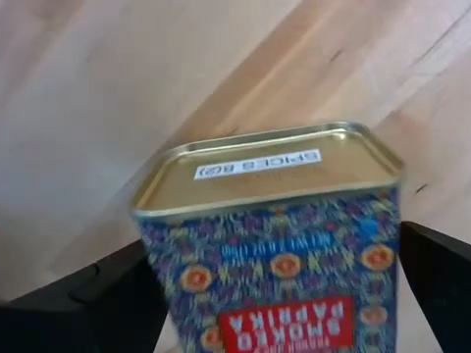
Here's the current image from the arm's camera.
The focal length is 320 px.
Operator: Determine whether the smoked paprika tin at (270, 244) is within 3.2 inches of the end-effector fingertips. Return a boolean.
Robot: True
